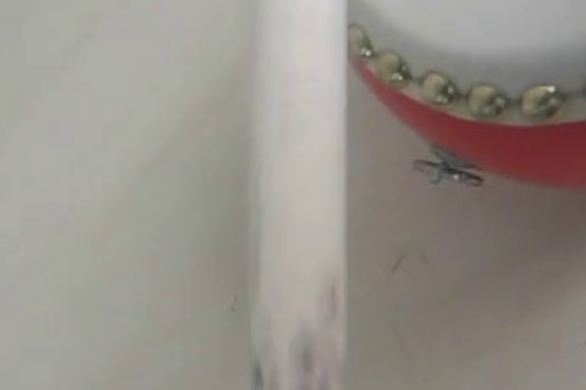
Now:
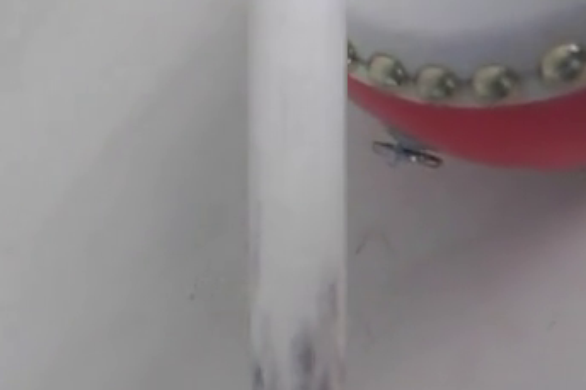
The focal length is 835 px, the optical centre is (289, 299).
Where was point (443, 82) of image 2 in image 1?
[494, 101]
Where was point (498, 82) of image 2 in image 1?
[546, 102]
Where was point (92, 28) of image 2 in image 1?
[146, 51]
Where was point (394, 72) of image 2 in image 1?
[445, 90]
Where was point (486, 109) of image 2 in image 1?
[534, 128]
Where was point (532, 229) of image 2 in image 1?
[570, 250]
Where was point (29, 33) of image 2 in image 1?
[85, 55]
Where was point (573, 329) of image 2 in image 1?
out of view
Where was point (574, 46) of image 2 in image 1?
out of view
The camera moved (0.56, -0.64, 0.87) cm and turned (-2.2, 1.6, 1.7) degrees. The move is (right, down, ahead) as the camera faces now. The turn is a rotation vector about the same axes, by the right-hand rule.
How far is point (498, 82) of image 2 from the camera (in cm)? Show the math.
Same point in image 1: (546, 102)
Lens distortion: small
Corrected for the turn = (546, 102) rotated by (2.2, -1.6, -1.7) degrees = (517, 62)
Disparity in y = 62 - 82 = -20 px
Pixels from centre = 62 - 299 = -237 px
Depth = (focal length × move down - pixels from centre × move ahead) / disparity = (835 × (-0.64) - (-237) × 0.87) / (-20) = (-534.4 - (-206.19)) / (-20) = -328.21 / (-20) = 16.4 cm
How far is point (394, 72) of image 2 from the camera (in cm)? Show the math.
Same point in image 1: (445, 90)
Lens distortion: small
Corrected for the turn = (445, 90) rotated by (2.2, -1.6, -1.7) degrees = (416, 52)
Disparity in x = 416 - 394 = 22 px
Pixels from centre = 416 - 289 = 127 px
Depth = (focal length × move right - pixels from centre × move ahead) / disparity = (835 × 0.56 - 127 × 0.87) / 22 = (467.6 - 110.49) / 22 = 357.11 / 22 = 16.2 cm
